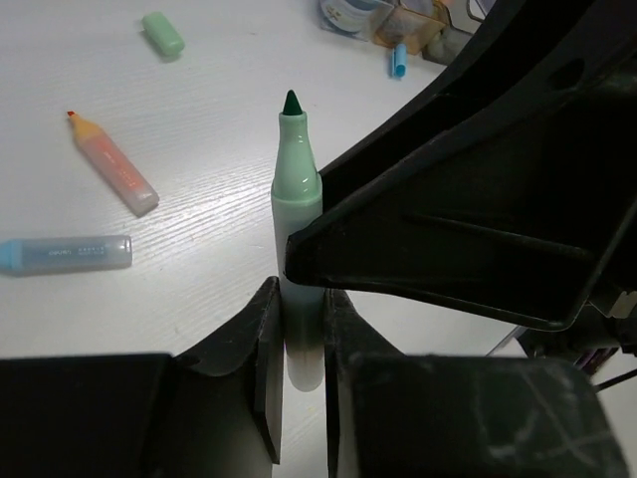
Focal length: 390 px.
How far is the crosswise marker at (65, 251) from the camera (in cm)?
30.1
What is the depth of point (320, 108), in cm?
45.0
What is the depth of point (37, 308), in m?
0.28
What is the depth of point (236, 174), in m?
0.38
